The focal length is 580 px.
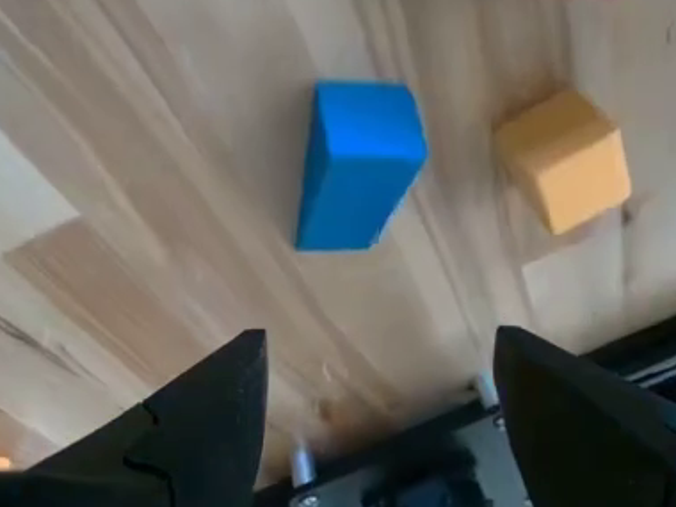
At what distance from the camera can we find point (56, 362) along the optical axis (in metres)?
0.227

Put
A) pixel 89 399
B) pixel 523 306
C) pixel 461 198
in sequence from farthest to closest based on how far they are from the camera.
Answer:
pixel 523 306, pixel 89 399, pixel 461 198

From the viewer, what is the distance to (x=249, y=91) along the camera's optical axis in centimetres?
17.4

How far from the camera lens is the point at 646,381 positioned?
296mm

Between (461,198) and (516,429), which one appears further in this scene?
(461,198)

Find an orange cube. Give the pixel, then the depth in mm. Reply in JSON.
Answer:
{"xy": [563, 162], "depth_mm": 176}

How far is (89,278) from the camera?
20.5cm

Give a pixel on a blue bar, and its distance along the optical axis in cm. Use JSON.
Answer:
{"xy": [358, 162], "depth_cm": 16.6}

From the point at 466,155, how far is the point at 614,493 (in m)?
0.155

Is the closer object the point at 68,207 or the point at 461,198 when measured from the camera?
the point at 68,207

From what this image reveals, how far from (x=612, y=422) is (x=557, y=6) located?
0.493 feet

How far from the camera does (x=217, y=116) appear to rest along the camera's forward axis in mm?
177

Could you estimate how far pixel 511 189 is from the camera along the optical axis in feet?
0.731

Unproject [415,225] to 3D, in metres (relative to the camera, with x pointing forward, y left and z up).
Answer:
(0.226, -0.030, 0.011)

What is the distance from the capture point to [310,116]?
185mm

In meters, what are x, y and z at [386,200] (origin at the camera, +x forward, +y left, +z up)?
(0.188, -0.016, 0.017)

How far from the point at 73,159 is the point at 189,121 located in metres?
0.037

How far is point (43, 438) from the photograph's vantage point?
254 millimetres

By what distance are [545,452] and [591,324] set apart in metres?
0.228
